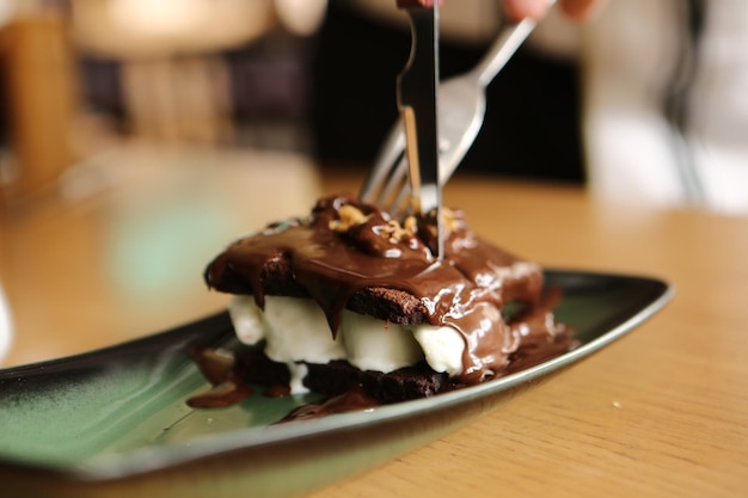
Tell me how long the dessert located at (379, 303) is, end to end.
116 mm
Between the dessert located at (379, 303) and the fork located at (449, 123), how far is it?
116 mm
